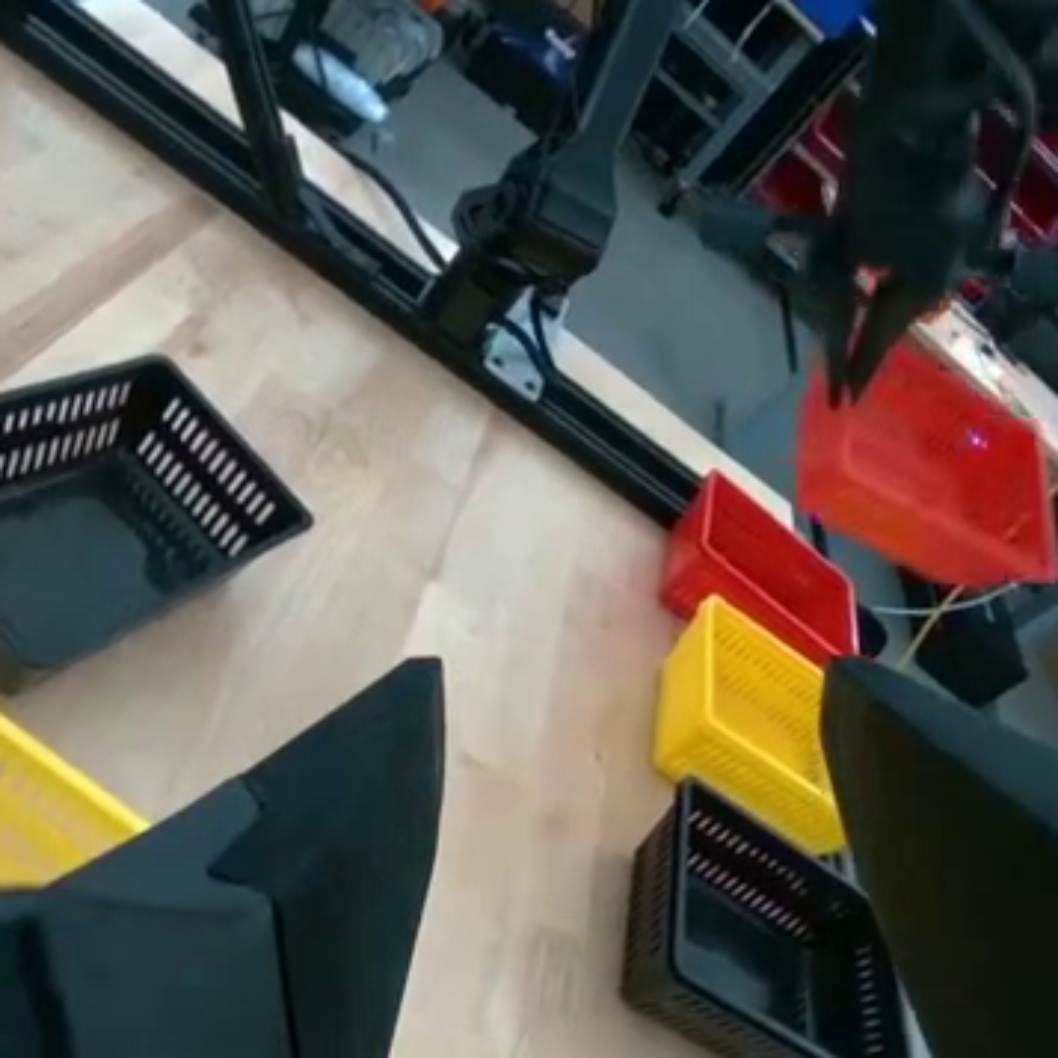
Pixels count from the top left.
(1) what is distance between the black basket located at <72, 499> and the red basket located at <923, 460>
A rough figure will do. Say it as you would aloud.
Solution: eighteen inches
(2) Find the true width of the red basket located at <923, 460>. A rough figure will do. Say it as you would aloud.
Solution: six inches
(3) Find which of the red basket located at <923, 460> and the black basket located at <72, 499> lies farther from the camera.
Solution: the red basket
